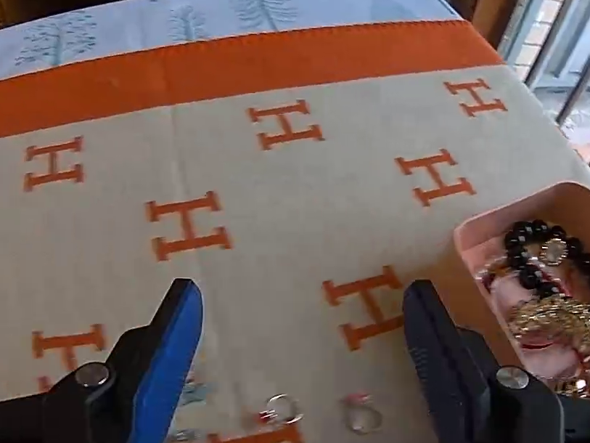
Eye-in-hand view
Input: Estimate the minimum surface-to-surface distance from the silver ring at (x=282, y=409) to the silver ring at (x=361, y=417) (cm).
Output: 2
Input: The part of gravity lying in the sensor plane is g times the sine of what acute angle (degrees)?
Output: 32
